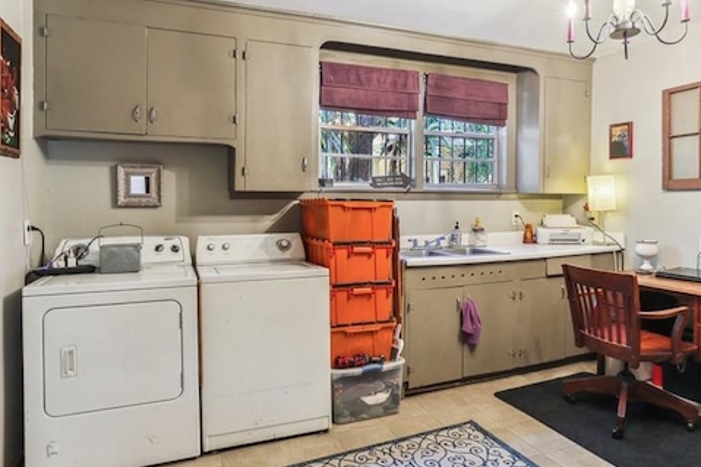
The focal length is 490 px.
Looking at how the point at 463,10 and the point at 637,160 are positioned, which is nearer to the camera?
the point at 463,10

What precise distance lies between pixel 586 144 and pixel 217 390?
3430mm

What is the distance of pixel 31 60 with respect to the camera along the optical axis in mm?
2530

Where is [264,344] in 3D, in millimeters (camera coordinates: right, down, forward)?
(-446, 574, 2589)

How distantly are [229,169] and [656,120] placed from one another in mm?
3070

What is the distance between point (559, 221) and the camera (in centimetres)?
403

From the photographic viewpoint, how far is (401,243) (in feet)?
12.1

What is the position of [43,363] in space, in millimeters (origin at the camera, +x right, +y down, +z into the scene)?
(-1347, 568, 2209)

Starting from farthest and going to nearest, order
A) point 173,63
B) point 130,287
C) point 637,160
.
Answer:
point 637,160
point 173,63
point 130,287

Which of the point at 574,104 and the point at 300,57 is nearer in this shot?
the point at 300,57

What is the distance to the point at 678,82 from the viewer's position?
3.34m

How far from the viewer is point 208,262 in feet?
10.00

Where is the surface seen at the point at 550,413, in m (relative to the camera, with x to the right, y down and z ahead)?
(1.18, 1.05, 2.91)

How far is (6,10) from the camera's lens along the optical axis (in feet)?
7.14

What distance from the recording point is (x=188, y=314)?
2423 mm

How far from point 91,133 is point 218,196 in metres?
0.82

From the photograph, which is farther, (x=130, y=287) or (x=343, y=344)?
(x=343, y=344)

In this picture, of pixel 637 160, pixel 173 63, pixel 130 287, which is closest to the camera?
pixel 130 287

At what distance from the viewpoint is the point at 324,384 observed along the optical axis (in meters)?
2.74

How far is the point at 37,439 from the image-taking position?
87.4 inches

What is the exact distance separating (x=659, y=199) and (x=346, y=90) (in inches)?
94.8

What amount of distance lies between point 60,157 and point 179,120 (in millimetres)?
734

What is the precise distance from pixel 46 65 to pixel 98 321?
1.39 m
